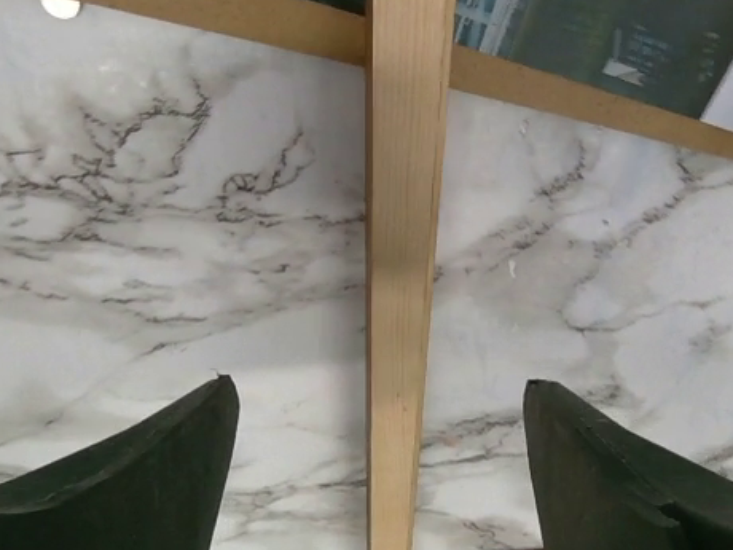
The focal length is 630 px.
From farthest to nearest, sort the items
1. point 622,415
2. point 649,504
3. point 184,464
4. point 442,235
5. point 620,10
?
point 622,415 > point 442,235 > point 620,10 > point 184,464 > point 649,504

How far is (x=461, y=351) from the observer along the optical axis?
0.703 feet

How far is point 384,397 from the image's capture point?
19.0 centimetres

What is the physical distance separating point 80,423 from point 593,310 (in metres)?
0.18

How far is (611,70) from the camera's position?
15.7 centimetres

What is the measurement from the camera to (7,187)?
0.555 feet

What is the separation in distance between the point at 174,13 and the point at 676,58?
122 millimetres

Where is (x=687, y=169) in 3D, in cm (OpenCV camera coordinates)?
(9.5, -3.1, 17.9)

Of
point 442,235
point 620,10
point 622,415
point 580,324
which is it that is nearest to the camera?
point 620,10

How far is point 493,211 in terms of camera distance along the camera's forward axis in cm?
18.3

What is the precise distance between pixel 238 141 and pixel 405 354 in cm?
7.4

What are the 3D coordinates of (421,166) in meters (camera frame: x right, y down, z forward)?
(0.013, -0.025, 0.146)

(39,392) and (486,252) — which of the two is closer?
(486,252)

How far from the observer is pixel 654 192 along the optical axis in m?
0.18

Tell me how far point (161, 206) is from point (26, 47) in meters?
0.05

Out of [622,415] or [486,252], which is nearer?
[486,252]

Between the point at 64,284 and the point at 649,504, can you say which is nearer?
the point at 649,504

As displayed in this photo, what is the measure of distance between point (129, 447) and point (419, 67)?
0.303ft

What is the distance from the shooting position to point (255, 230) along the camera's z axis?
181 mm

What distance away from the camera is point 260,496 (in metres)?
0.25

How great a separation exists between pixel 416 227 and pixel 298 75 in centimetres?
4.7

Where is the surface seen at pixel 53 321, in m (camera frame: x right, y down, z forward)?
(-0.095, 0.014, 0.195)

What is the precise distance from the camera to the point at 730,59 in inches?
6.18
